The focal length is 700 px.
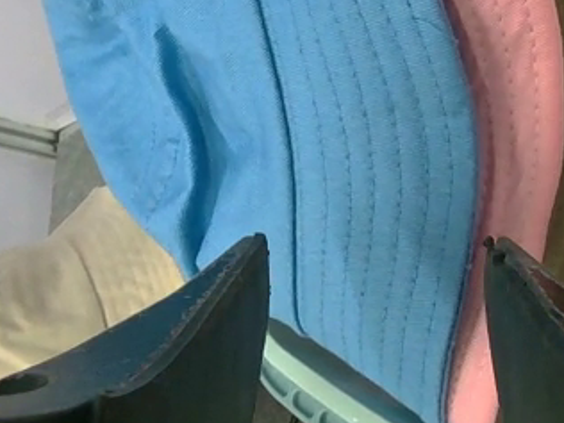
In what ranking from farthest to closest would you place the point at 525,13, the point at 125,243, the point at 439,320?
the point at 125,243, the point at 439,320, the point at 525,13

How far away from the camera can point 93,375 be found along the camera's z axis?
8.3cm

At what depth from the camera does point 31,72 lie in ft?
2.70

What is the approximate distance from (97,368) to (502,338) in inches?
2.82

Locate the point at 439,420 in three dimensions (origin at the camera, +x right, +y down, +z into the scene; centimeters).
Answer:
(4.1, 5.3, 17.7)

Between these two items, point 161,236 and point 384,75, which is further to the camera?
point 161,236

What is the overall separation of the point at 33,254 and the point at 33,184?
2.015ft

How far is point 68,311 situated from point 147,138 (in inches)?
6.99

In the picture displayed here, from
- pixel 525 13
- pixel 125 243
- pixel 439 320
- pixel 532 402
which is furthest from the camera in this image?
pixel 125 243

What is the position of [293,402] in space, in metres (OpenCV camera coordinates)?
(0.004, 0.062, 0.232)

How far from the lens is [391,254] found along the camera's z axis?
170 millimetres

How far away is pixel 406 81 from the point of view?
154 mm

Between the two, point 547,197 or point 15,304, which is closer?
point 547,197

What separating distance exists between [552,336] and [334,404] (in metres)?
0.13

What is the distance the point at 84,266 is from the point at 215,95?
0.23 meters

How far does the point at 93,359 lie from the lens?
0.292ft

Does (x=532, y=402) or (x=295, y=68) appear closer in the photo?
(x=532, y=402)

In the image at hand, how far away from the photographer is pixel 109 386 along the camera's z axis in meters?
0.08

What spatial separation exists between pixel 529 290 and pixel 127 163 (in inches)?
6.33

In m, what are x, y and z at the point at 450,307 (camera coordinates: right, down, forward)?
(0.039, 0.022, 0.160)

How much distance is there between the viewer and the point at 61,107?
0.92 m

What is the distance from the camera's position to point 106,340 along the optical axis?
97 millimetres

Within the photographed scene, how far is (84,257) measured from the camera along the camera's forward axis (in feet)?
1.33
